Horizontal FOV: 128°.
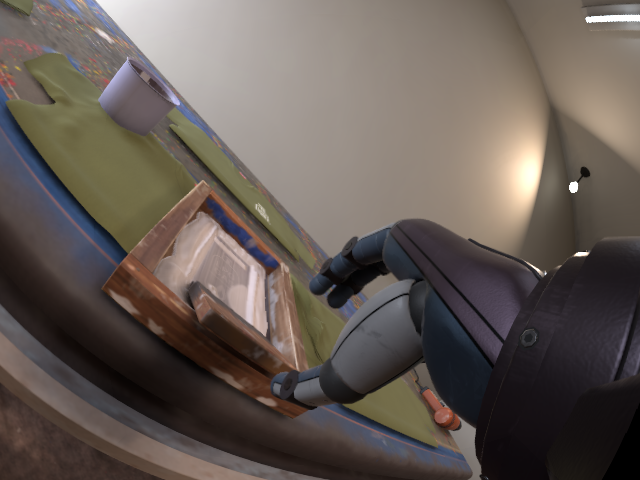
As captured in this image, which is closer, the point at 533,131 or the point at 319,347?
the point at 319,347

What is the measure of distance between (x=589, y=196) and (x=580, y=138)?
0.56m

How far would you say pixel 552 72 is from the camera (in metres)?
1.25

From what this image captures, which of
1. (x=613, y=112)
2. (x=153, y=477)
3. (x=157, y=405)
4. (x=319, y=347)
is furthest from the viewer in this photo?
(x=613, y=112)

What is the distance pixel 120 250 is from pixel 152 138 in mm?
292

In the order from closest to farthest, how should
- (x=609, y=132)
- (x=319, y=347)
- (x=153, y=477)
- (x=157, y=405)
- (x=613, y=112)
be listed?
(x=157, y=405) < (x=319, y=347) < (x=153, y=477) < (x=613, y=112) < (x=609, y=132)

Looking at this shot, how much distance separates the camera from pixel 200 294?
8.51 inches

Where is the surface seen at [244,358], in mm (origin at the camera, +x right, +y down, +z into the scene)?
(-62, 98, 217)

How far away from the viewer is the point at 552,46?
1.09m

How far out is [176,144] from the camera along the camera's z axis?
0.56 metres

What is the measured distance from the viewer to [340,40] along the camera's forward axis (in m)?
1.13

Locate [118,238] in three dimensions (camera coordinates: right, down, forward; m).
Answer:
(-0.182, -0.001, 0.216)

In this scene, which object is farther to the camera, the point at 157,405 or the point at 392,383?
the point at 392,383

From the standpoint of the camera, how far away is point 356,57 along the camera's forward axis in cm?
117.9

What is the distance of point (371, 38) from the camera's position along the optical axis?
1148 mm

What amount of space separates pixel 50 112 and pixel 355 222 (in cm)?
142.3

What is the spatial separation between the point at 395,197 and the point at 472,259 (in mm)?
1520

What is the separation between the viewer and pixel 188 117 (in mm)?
842

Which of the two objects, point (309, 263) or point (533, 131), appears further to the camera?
point (533, 131)

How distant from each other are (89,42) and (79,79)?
29.6cm

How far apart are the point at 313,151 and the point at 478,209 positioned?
1142 millimetres

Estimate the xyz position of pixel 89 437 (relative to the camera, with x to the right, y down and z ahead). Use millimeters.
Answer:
(-160, 137, 119)

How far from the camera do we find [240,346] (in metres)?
0.19
